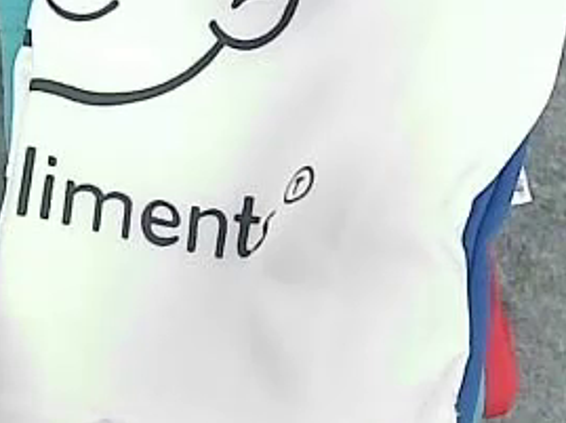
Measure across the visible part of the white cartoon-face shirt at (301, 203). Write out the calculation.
True size ≈ 13.6 cm
Endpoints: (8, 147), (493, 241)
Apparent size = sqrt((493 - 8)^2 + (241 - 147)^2) = 494 px
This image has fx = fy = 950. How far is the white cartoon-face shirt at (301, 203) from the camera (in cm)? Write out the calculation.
Distance from the camera = focal length * true size / apparent size = 950 * 13.6 / 494 = 26.2 cm
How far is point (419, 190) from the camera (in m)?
0.255
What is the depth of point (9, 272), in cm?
24.5
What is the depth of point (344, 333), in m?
0.250
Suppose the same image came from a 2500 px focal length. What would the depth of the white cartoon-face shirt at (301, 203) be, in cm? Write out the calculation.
Distance from the camera = focal length * true size / apparent size = 2500 * 13.6 / 494 = 68.8 cm
